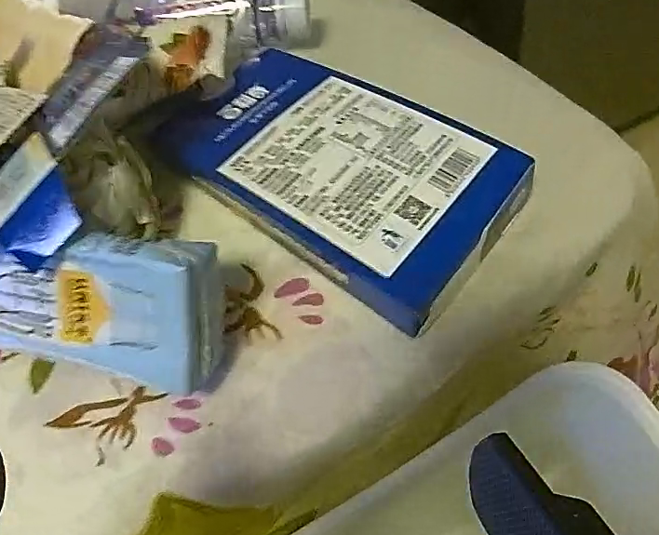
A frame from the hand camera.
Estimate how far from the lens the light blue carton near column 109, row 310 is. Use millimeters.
189 millimeters
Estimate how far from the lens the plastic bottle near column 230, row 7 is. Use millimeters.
283 millimeters
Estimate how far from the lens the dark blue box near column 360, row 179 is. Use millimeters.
230 millimeters
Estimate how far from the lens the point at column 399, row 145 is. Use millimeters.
238 millimeters
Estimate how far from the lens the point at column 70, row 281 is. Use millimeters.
191 millimeters
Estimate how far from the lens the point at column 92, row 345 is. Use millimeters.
194 millimeters
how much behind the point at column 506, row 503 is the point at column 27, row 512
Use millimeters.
92 millimeters
